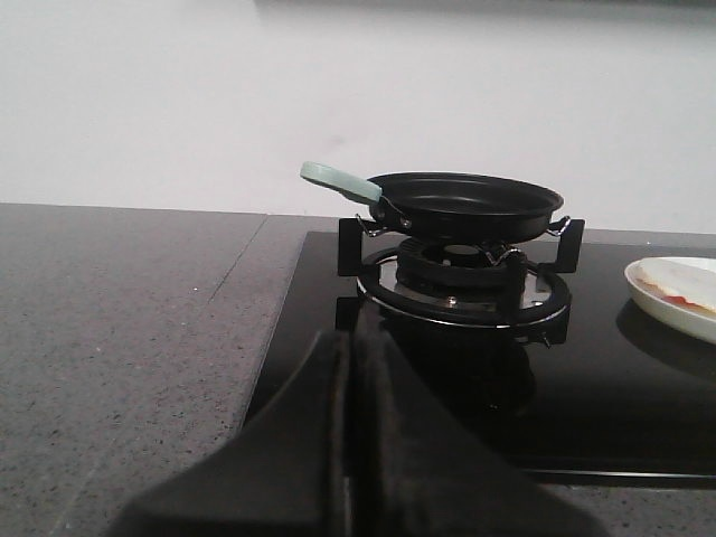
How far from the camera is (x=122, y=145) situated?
0.714 metres

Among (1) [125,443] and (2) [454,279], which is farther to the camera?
(2) [454,279]

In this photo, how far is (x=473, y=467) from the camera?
6.7 cm

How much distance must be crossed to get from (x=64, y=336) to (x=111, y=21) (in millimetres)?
452

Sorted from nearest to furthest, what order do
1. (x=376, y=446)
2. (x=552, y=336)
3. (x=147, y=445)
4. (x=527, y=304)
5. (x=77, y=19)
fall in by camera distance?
(x=376, y=446) < (x=147, y=445) < (x=552, y=336) < (x=527, y=304) < (x=77, y=19)

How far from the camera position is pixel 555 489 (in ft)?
0.812

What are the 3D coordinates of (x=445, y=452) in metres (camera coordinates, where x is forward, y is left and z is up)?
(0.071, -0.011, -0.027)

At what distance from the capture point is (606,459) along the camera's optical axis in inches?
10.47

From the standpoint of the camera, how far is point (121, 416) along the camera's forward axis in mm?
288

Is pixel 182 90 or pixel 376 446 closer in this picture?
pixel 376 446

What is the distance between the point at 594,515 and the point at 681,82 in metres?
0.632

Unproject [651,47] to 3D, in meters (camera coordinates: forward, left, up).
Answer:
(0.678, -0.359, 0.240)

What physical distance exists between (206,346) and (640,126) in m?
0.613

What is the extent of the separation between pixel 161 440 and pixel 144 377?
0.066 m

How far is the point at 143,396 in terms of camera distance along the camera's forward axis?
30.7 cm

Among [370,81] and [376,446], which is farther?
[370,81]

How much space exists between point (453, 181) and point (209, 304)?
25.1cm

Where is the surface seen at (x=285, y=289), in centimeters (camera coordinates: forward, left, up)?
(47.6, 6.4, -4.0)

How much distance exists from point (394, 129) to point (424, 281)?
326 mm

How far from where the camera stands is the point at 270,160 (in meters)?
0.721

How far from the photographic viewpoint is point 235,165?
2.371 ft

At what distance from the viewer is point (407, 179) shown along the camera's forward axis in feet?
1.685

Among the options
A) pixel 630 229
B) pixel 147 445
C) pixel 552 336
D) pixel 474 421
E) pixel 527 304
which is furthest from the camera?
pixel 630 229
